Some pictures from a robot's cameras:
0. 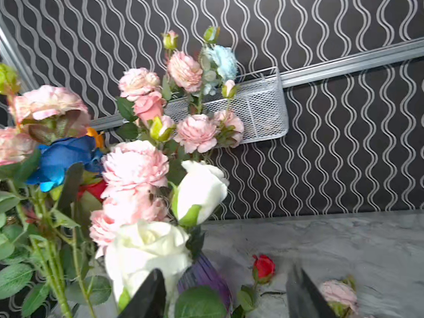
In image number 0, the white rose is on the left.
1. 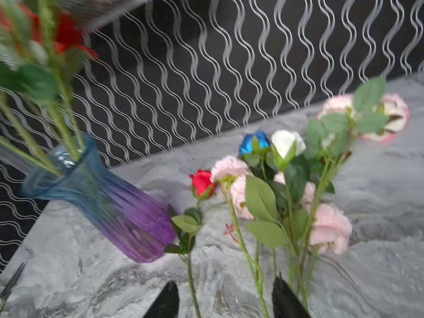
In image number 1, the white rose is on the right.
